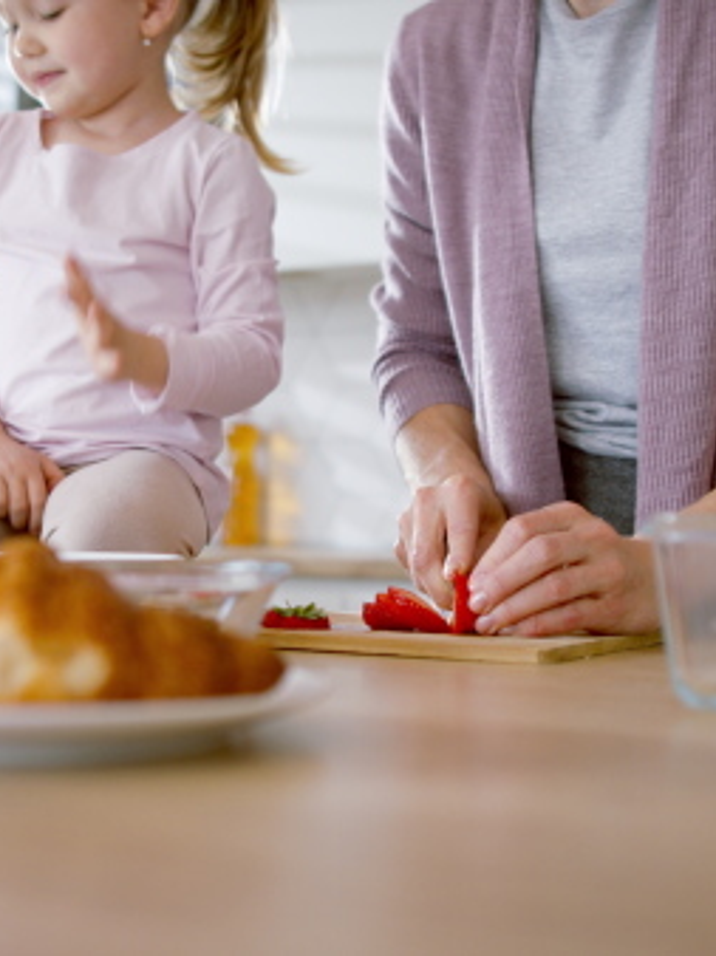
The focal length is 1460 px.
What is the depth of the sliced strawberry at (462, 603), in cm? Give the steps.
Opposite edges: (464, 573), (462, 634)
Real size ≈ 4.0 cm
Apparent size = sqrt((464 - 462)^2 + (634 - 573)^2) = 61 px
Depth = focal length * real size / apparent size = 1460 * 4.0 / 61 = 95.7 cm
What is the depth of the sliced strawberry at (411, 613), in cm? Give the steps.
Opposite edges: (362, 619), (449, 623)
Real size ≈ 5.7 cm
Apparent size = sqrt((449 - 362)^2 + (623 - 619)^2) = 87 px
Depth = focal length * real size / apparent size = 1460 * 5.7 / 87 = 95.7 cm
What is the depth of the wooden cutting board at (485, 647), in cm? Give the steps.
Opposite edges: (262, 629), (636, 649)
Real size ≈ 22.0 cm
Apparent size = sqrt((636 - 262)^2 + (649 - 629)^2) = 375 px
Depth = focal length * real size / apparent size = 1460 * 22.0 / 375 = 85.7 cm
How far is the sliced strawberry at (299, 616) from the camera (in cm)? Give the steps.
Opposite edges: (263, 617), (329, 617)
Real size ≈ 4.4 cm
Apparent size = 329 - 263 = 66 px
Depth = focal length * real size / apparent size = 1460 * 4.4 / 66 = 97.3 cm
